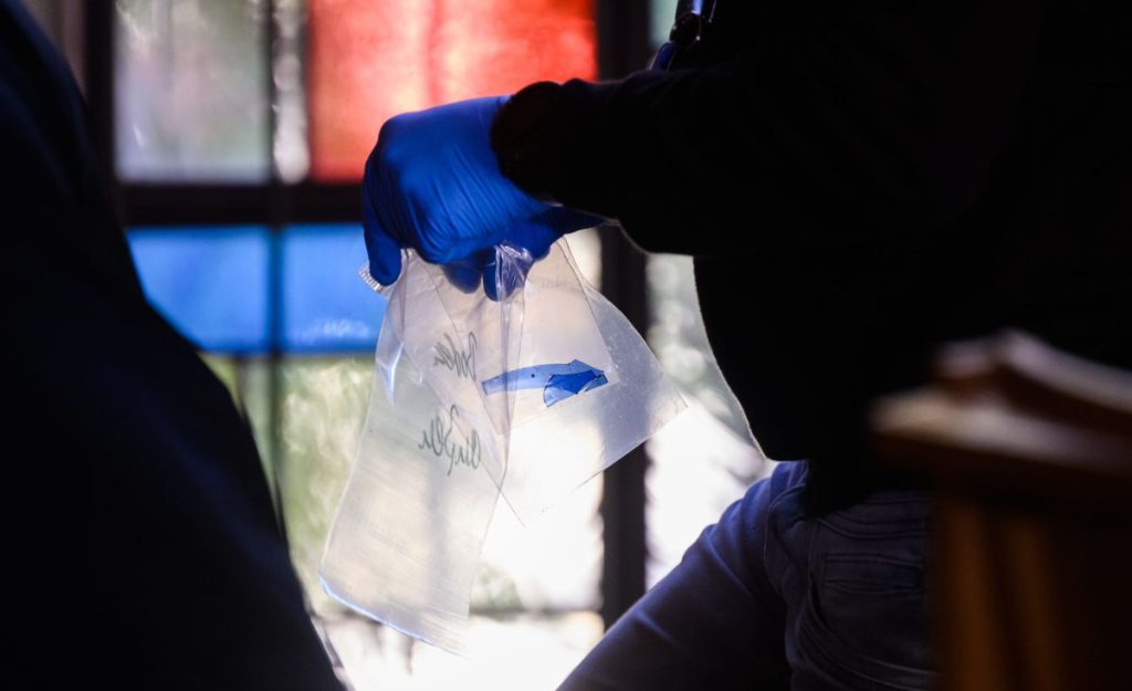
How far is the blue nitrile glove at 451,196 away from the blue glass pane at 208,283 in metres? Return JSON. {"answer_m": 1.012}
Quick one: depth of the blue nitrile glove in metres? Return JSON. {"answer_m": 1.077}
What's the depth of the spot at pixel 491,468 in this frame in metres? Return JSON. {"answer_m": 1.117}
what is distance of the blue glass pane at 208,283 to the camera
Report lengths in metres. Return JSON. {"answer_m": 2.027}
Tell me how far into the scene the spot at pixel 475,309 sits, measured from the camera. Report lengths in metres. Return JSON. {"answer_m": 1.140}
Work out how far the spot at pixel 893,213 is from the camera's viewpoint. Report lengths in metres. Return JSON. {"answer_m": 0.894}
